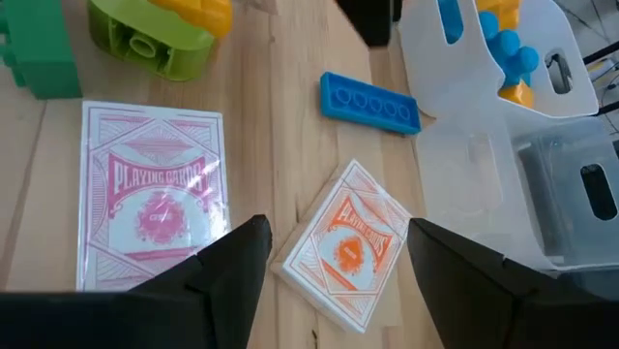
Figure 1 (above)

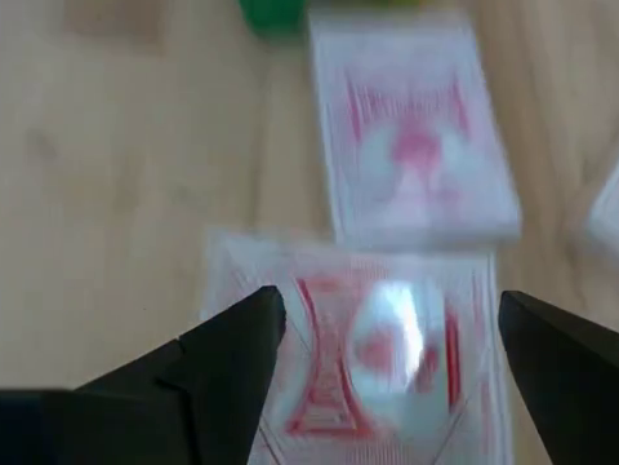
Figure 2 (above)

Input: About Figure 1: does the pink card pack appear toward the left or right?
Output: left
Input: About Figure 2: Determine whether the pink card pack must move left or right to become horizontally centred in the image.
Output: left
